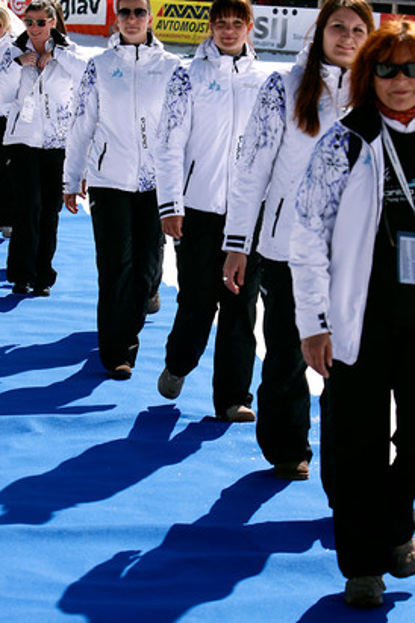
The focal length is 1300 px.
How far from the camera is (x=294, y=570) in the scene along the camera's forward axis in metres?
4.28

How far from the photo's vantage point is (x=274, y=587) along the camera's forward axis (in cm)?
416

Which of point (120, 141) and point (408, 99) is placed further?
point (120, 141)

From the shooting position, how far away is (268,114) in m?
4.81

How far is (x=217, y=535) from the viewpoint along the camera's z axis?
4573 mm

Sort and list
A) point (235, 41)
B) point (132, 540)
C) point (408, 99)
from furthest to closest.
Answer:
point (235, 41) → point (132, 540) → point (408, 99)

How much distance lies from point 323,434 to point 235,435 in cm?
153

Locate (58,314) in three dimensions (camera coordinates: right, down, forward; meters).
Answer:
(-0.93, 0.02, 8.07)

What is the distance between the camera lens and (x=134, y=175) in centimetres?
650

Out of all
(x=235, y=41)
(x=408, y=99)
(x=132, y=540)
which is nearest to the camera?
(x=408, y=99)

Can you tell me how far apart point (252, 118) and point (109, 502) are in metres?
1.54

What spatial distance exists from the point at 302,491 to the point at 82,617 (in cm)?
141

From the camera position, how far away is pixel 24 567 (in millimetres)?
4239

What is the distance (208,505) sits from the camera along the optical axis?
4.89 m

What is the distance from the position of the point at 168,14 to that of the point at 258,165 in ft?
80.9

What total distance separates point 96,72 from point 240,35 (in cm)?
115

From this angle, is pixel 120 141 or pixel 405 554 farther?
pixel 120 141

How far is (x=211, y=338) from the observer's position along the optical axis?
7.54 meters

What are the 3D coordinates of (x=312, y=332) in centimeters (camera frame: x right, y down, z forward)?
(30, 6, 374)

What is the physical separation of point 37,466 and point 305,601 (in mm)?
1618

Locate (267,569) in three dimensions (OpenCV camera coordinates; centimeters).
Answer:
(20, 85, 429)

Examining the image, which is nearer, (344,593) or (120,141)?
(344,593)

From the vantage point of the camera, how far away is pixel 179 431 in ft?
19.1
